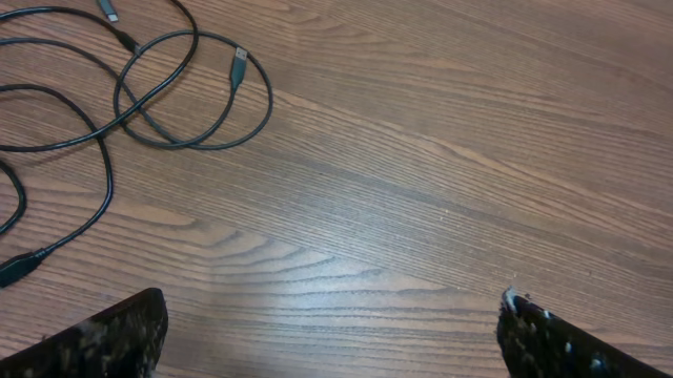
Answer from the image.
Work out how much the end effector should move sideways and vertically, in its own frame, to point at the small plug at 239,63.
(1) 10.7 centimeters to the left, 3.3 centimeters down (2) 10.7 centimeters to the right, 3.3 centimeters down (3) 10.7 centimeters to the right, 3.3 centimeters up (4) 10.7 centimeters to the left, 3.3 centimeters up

(4) 10.7 centimeters to the left, 3.3 centimeters up

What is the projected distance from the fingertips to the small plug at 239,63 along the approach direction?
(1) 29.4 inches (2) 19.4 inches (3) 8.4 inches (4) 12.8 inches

(4) 12.8 inches

